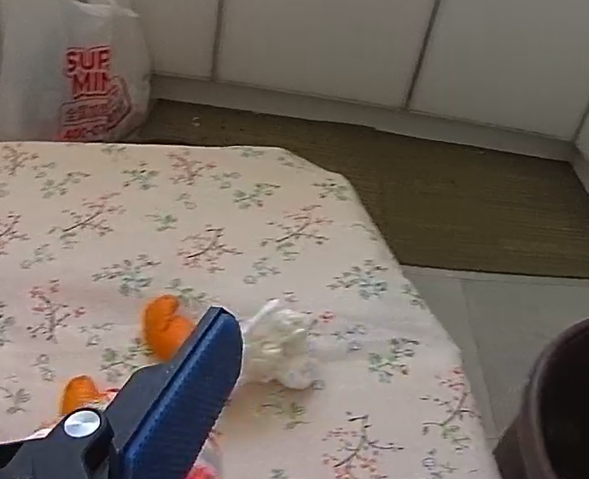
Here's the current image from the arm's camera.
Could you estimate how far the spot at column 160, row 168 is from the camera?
The camera is 534 millimeters from the spot at column 160, row 168.
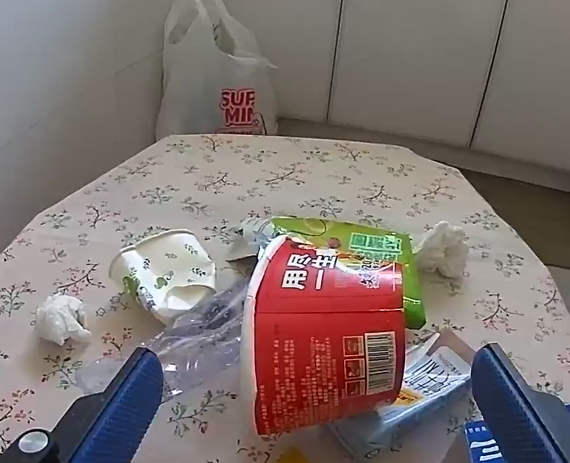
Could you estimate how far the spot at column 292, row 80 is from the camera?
The camera is 1078 millimeters from the spot at column 292, row 80.
